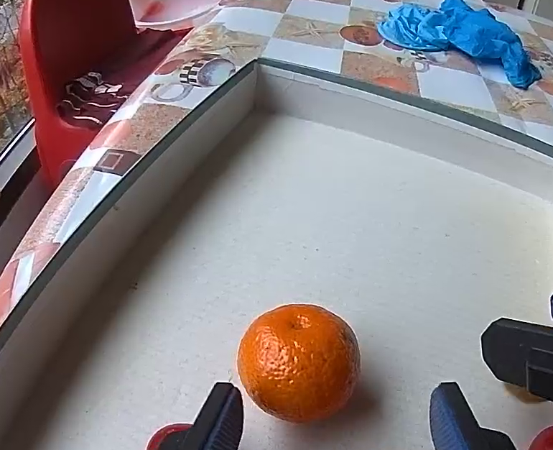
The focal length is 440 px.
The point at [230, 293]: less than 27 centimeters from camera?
yes
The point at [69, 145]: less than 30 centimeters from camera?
no
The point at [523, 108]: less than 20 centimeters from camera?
no
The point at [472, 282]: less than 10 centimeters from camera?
no
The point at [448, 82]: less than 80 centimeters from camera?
yes
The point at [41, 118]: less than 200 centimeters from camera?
yes
